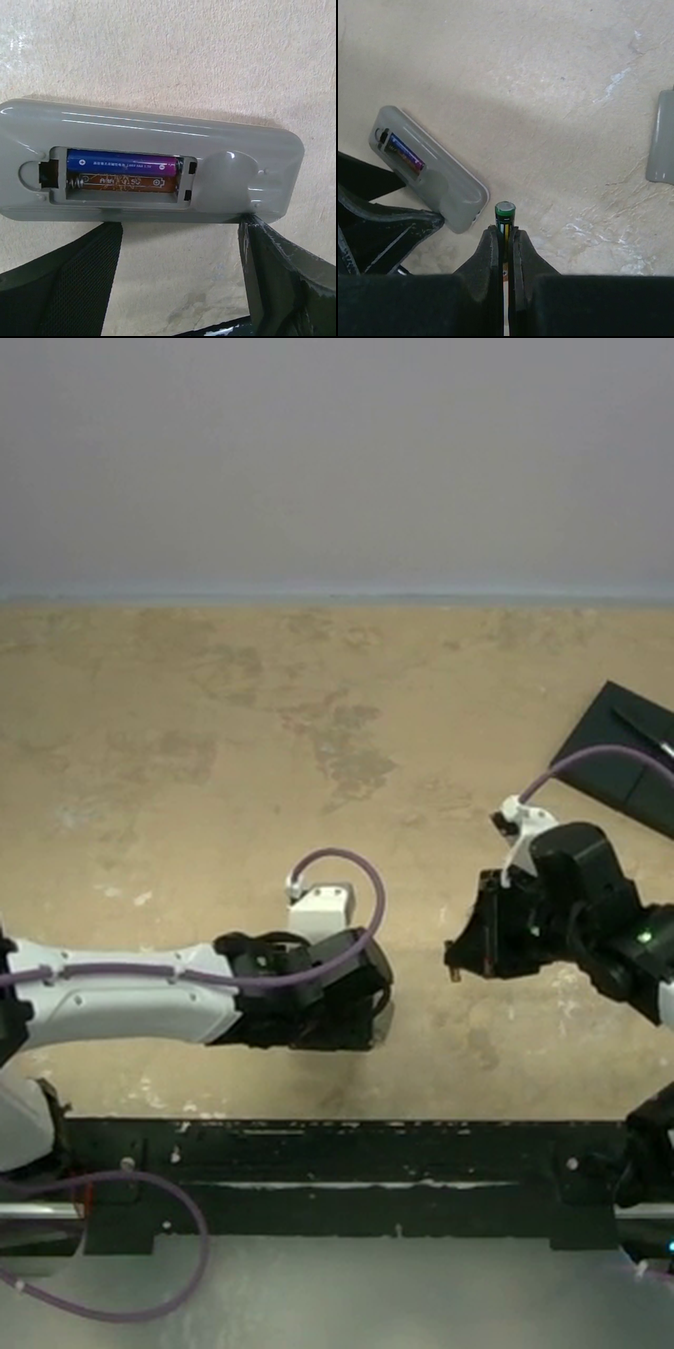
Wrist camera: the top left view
Determine whether the gripper is lined up with the remote control at pixel (144,168) to a tolerance of 18 mm. True or false? -> False
What's the camera's distance to the remote control at pixel (144,168)? Use millimeters. -> 122 mm
